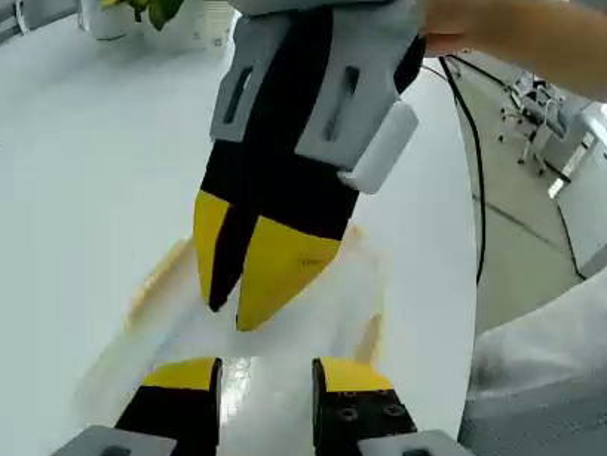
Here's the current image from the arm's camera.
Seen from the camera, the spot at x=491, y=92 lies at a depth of 3.592 m.
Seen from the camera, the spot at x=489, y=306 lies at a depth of 1.317 m.
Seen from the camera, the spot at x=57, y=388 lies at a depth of 0.145 m.
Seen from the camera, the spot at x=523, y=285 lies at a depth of 1.446 m.
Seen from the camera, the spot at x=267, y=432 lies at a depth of 0.172 m.
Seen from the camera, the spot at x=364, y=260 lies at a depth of 0.279 m.
